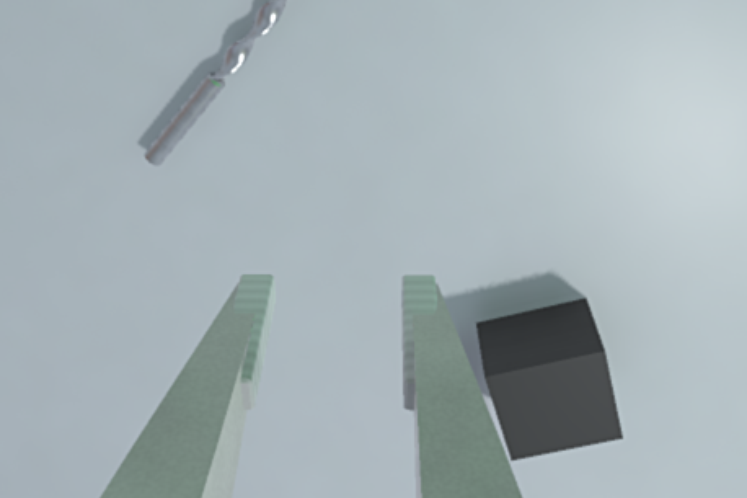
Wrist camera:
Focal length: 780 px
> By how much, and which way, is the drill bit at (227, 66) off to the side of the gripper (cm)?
Left by 3.9 cm
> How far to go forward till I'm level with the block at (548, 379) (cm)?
7.9 cm
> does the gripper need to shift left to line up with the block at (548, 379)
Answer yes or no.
No
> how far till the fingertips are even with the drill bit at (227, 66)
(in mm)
98 mm
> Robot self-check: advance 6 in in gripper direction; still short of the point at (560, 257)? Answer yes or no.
No
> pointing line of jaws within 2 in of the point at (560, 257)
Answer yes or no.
No
